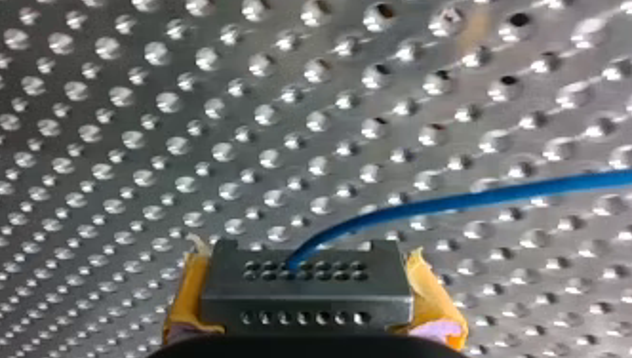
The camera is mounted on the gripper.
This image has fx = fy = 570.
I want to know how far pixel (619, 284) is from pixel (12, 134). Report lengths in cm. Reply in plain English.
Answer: I get 25.8 cm.
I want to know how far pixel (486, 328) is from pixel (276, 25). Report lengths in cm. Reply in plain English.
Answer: Close to 15.7 cm.
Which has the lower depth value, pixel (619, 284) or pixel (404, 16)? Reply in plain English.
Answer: Pixel (404, 16) is closer to the camera.
